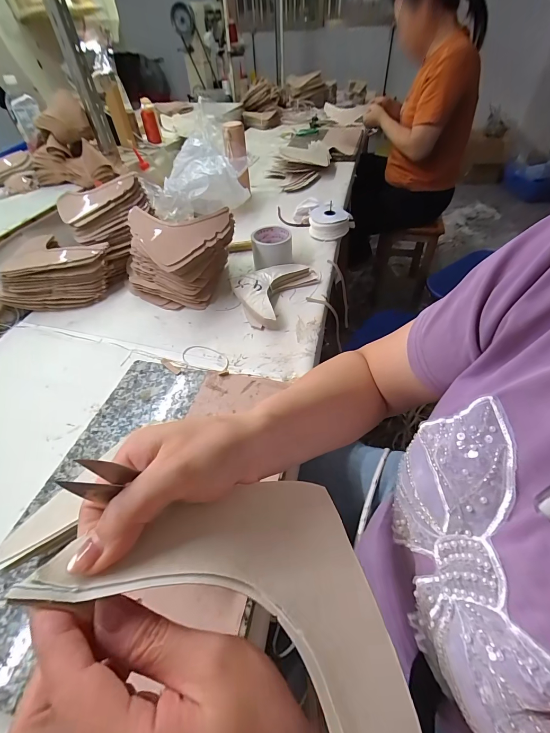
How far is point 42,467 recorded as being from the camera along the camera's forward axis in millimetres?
425

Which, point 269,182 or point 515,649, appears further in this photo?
point 269,182

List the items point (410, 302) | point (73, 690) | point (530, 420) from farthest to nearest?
point (410, 302) > point (530, 420) > point (73, 690)

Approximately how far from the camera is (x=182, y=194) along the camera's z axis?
2.694ft

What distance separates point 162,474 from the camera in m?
0.162

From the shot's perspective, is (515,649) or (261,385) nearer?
(515,649)

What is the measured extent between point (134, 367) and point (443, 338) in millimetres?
440

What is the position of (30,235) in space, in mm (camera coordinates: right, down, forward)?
(-555, -297, 718)

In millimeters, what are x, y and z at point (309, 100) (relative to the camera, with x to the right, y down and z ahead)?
(228, -1771, 2104)

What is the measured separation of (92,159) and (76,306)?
441 millimetres

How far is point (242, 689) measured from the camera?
13.3cm

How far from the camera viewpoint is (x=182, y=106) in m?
1.503

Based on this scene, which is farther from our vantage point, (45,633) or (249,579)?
(249,579)

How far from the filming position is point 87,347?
58.1cm

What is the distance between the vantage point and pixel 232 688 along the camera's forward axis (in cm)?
13.2

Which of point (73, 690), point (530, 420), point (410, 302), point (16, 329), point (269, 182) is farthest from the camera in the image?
point (410, 302)

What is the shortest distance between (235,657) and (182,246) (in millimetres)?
628

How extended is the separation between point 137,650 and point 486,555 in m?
0.193

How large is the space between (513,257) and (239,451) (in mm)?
221

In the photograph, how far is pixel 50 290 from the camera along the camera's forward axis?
63.4 cm

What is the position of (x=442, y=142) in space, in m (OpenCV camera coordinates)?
(0.620, -0.828, 1.167)

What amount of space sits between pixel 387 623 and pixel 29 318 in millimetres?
784

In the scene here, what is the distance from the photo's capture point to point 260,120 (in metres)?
1.774
